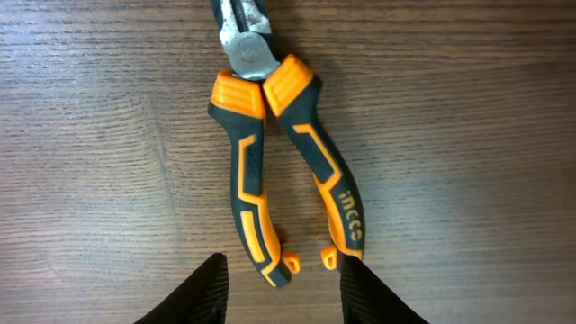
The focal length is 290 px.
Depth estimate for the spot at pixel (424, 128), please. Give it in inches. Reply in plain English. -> Depth: 5.1 inches.
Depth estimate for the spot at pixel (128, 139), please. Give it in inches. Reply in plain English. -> Depth: 5.1 inches.
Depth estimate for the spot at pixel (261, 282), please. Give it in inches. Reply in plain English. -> Depth: 6.6 inches.
